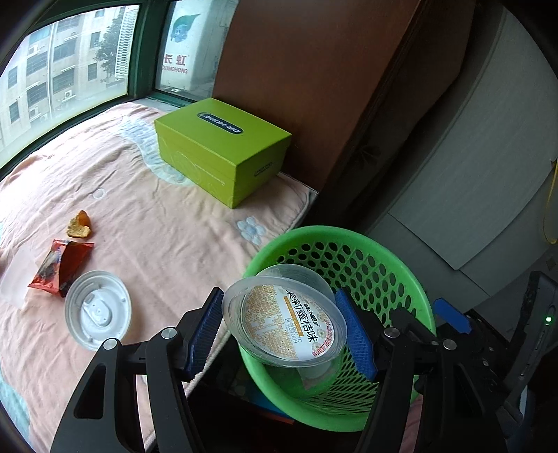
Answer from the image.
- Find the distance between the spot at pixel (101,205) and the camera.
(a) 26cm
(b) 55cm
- a
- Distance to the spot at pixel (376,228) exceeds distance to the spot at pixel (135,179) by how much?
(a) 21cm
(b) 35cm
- b
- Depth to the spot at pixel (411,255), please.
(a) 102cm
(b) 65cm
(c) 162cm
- b
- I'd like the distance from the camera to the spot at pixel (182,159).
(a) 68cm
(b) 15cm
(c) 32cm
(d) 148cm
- c
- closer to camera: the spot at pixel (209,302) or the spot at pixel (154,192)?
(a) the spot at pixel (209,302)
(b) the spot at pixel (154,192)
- a
